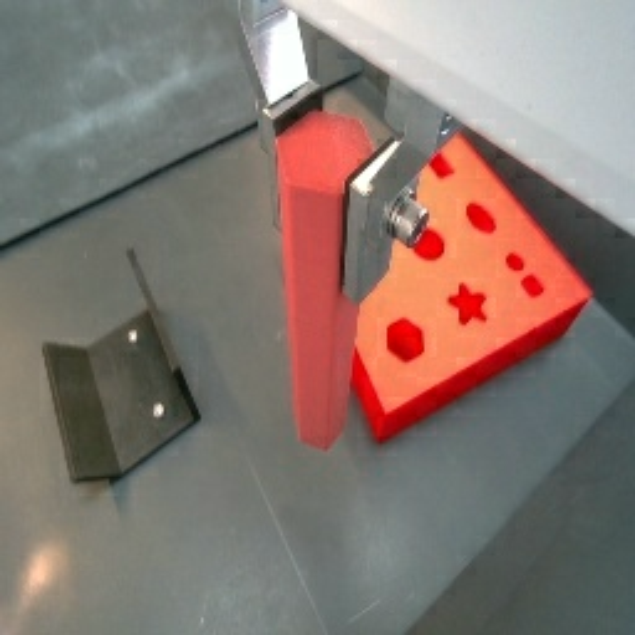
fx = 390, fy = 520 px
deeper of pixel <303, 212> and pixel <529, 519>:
pixel <529, 519>
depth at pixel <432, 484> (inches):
13.5
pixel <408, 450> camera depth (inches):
14.1
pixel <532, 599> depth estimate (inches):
10.3
